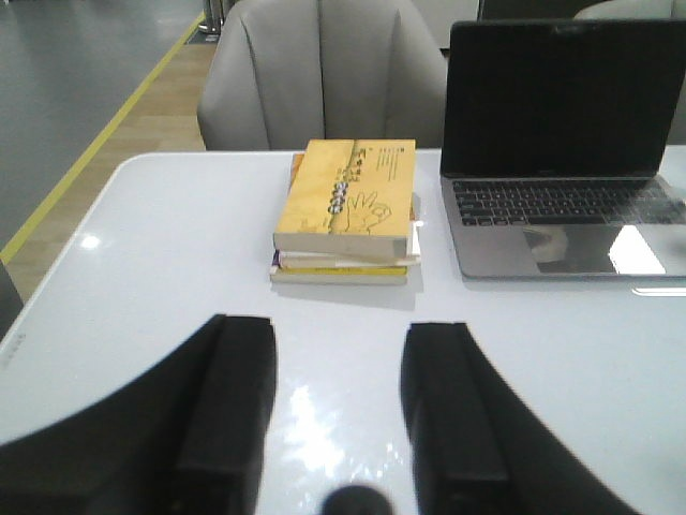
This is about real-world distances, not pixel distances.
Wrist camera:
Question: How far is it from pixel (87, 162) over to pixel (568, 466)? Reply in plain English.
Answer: I'd say 2.647 m.

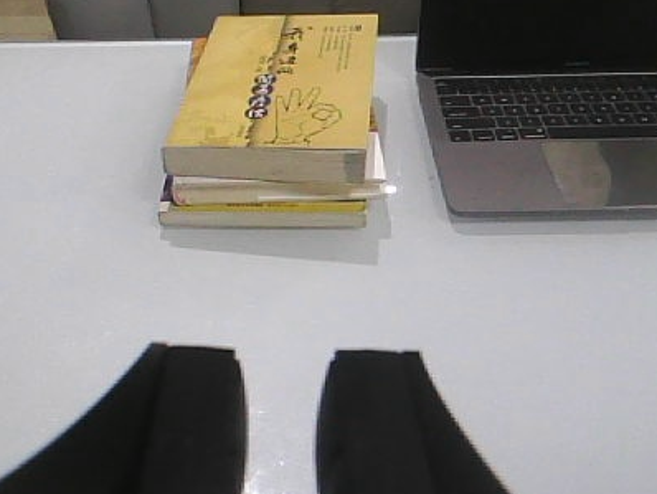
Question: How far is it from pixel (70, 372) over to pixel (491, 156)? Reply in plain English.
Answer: I'd say 0.362 m.

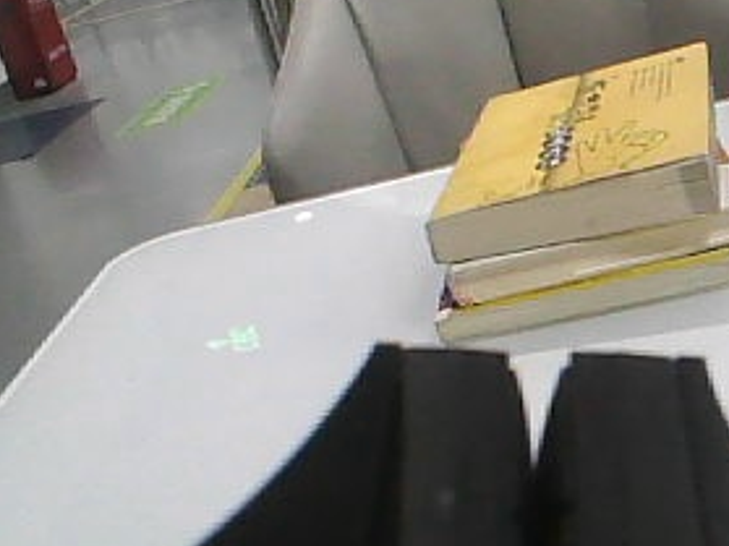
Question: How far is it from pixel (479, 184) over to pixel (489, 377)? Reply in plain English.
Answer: I'd say 0.559 m.

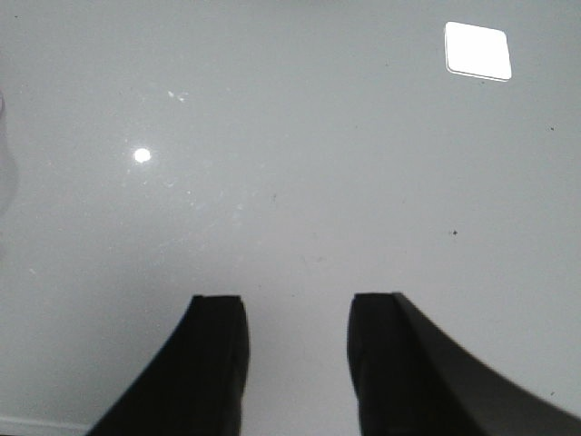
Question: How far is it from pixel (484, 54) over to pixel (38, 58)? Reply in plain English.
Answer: I'd say 0.427 m.

